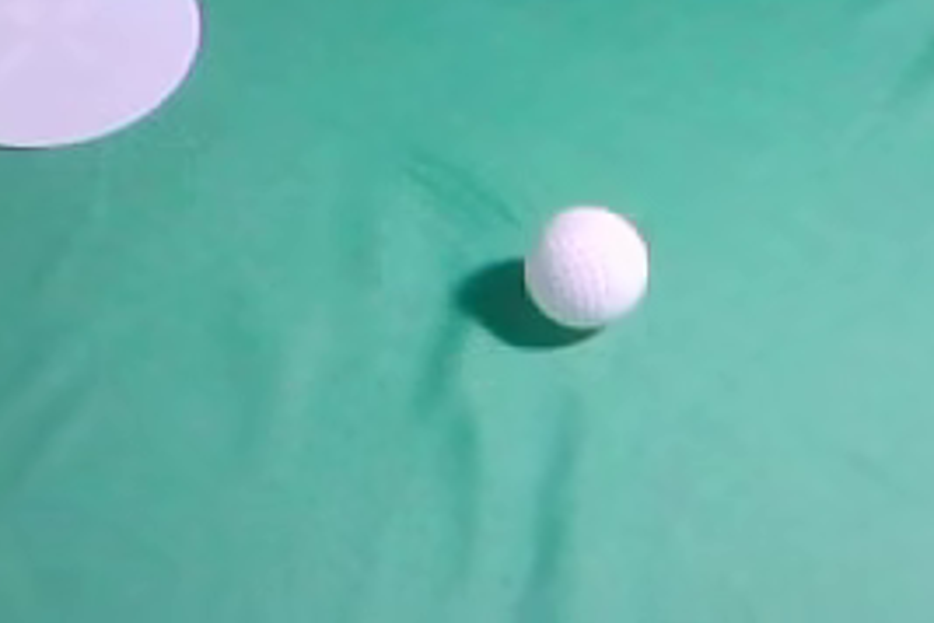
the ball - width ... 0.041 m.
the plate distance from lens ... 0.688 m.
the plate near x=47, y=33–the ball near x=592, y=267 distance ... 0.272 m.
